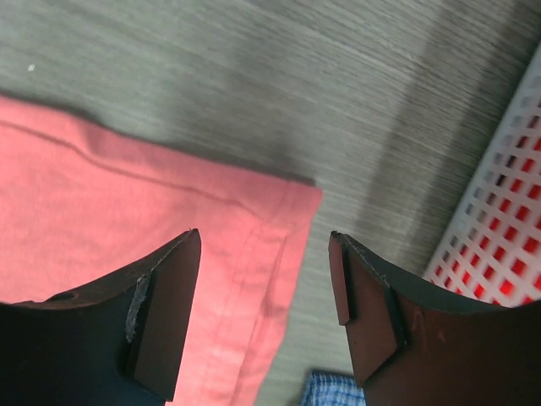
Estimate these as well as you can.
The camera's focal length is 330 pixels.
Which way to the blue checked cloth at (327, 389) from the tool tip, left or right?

Right.

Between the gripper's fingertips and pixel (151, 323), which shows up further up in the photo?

The gripper's fingertips.

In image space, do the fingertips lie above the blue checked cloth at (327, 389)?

Yes.

